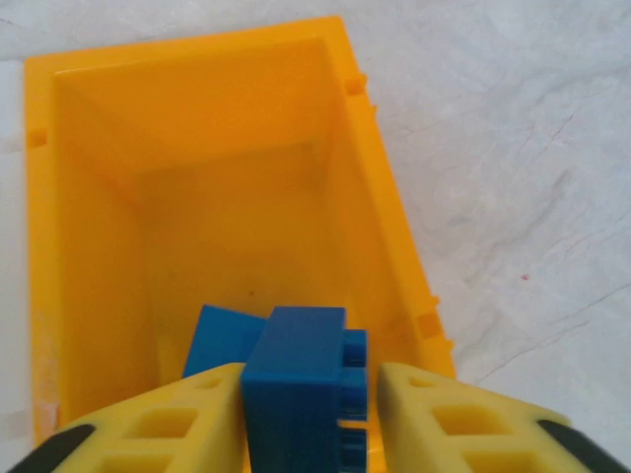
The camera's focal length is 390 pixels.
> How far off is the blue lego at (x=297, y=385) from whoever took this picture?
about 7 centimetres
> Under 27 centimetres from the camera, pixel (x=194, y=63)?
yes
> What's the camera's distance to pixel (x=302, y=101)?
about 18 centimetres
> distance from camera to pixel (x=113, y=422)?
about 6 centimetres
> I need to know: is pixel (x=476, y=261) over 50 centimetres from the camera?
no
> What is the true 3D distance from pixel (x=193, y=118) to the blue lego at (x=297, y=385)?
about 14 centimetres
